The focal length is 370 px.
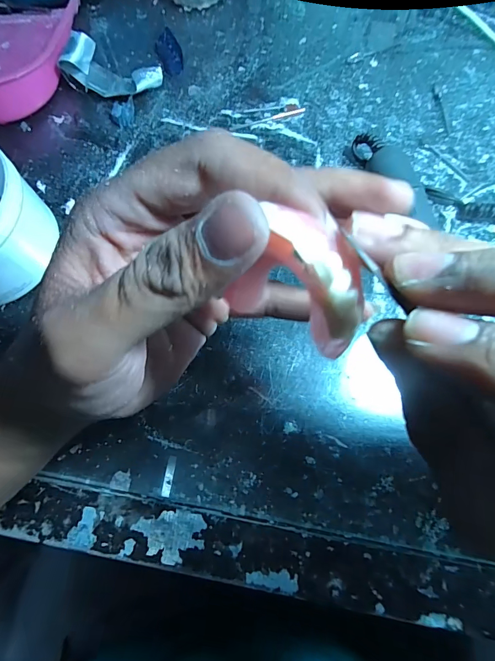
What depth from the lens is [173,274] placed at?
9.4 cm

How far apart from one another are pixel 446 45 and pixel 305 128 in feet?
0.477

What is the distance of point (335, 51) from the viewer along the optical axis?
0.307 meters

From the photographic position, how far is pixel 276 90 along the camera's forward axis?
297 millimetres

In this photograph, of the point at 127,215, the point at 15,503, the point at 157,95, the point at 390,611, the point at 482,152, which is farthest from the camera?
the point at 157,95

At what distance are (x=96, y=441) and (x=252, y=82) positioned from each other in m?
0.292

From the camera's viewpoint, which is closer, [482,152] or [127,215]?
[127,215]

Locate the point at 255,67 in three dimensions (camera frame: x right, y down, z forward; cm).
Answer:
(0.7, -21.5, 30.6)

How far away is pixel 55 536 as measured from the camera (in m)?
0.207

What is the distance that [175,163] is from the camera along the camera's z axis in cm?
10.9

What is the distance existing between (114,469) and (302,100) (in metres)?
0.297

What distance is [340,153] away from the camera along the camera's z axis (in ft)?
0.907

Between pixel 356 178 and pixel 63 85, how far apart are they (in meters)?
0.298

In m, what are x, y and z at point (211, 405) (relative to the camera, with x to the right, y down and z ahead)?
(-0.021, 0.045, 0.224)

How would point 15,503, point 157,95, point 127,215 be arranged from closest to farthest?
point 127,215 < point 15,503 < point 157,95

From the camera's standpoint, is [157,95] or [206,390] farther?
[157,95]

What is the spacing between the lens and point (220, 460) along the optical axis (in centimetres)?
21.6

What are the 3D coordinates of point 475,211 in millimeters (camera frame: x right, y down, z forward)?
(157, -82, 257)

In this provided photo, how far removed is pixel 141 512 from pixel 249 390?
0.091 m

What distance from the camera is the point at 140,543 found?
8.05 inches

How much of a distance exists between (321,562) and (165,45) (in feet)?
1.291

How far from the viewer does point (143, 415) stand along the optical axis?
0.733 ft

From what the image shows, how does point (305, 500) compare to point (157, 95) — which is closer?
point (305, 500)
